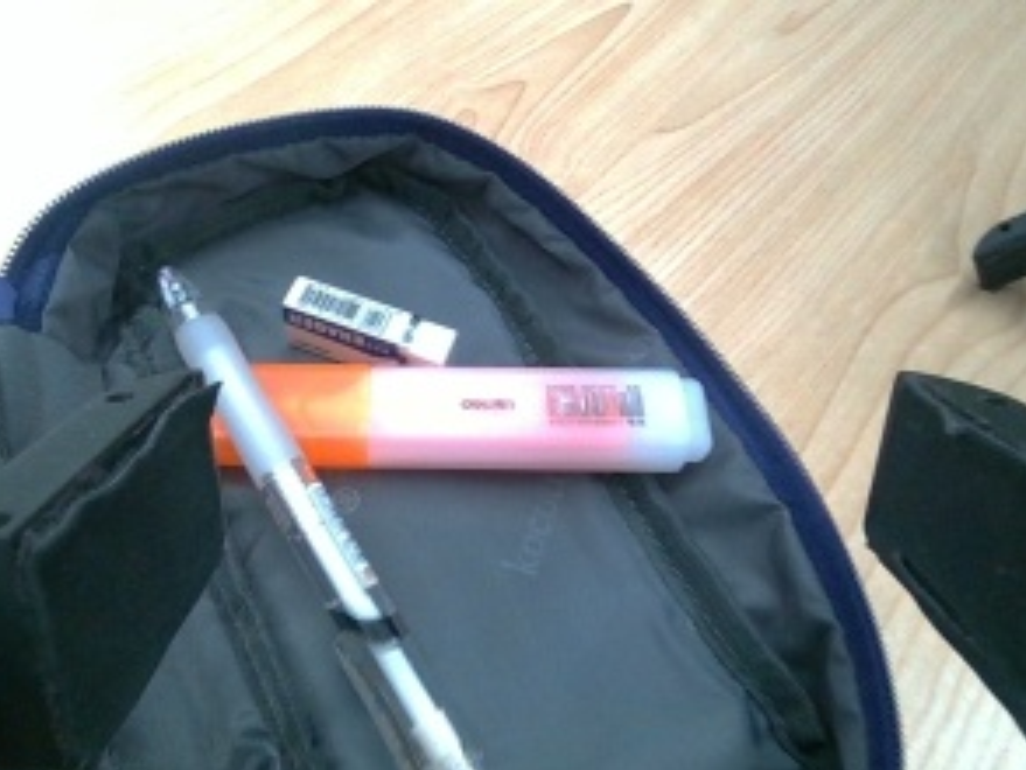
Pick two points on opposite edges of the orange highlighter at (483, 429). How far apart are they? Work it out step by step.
True size ≈ 2.3 cm
Opposite edges: (483, 369), (483, 467)
Size in pixels = 467 - 369 = 98 px
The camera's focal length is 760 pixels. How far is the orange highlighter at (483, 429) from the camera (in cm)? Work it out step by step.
Distance = focal length × true size / size in pixels = 760 × 2.3 / 98 = 17.8 cm
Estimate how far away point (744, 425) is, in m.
0.19
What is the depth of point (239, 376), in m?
0.16
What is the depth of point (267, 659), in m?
0.16
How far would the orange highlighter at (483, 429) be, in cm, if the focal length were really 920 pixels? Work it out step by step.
Distance = focal length × true size / size in pixels = 920 × 2.3 / 98 = 21.6 cm
